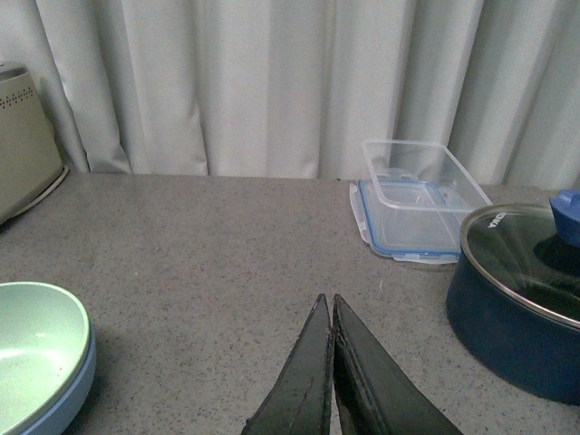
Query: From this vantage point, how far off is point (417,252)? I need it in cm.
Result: About 43.8 centimeters.
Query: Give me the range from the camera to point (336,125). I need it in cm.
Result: Around 59.9 centimeters.
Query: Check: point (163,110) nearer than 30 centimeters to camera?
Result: no
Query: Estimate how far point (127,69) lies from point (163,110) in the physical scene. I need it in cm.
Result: I'd say 8.2 centimeters.
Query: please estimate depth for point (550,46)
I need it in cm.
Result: Close to 53.0 centimeters.
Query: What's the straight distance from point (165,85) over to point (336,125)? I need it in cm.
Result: Roughly 27.6 centimeters in a straight line.
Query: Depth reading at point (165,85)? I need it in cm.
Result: It's 54.5 centimeters away.
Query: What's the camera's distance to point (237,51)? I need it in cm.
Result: The depth is 52.4 centimeters.
